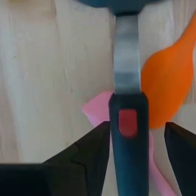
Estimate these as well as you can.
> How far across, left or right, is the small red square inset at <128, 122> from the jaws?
0.6 cm left
